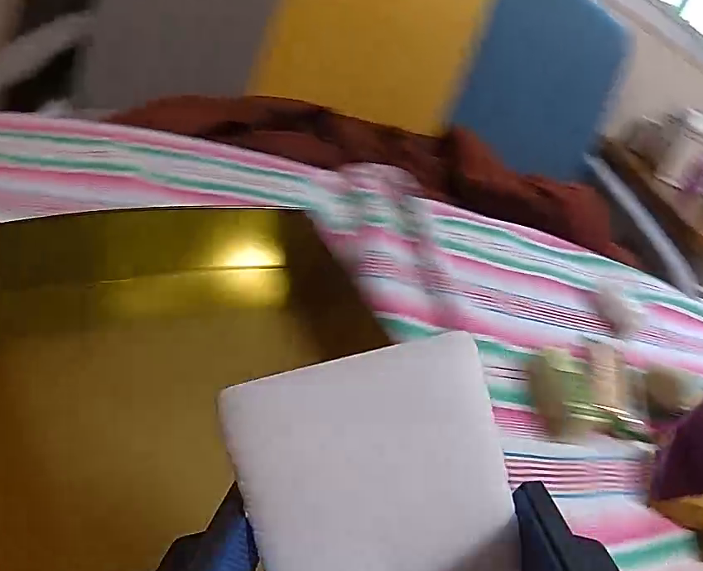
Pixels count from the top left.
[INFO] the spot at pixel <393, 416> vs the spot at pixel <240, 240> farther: the spot at pixel <240, 240>
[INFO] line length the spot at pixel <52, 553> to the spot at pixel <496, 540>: 19 cm
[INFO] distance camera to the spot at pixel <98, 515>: 19 cm
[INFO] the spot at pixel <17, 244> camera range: 26 cm
